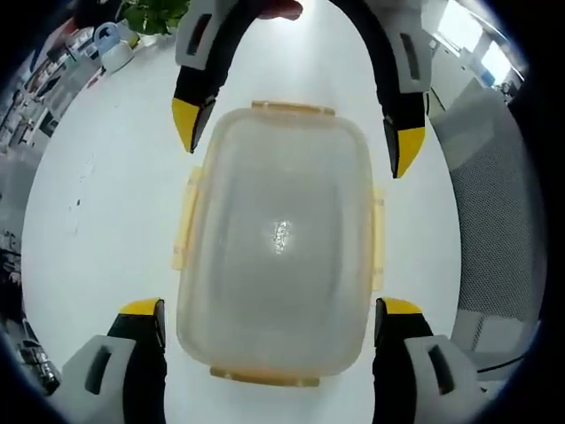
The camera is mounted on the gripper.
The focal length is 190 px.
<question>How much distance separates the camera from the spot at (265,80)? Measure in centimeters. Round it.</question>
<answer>about 23 centimeters</answer>
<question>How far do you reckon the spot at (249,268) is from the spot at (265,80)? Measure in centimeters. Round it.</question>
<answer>about 25 centimeters</answer>
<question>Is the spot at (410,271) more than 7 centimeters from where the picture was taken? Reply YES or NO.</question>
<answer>YES</answer>
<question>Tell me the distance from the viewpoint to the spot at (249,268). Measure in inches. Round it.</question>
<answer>about 6 inches</answer>
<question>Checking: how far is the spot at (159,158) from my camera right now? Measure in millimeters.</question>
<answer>about 189 millimeters</answer>
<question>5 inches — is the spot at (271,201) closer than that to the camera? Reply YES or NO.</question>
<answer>NO</answer>
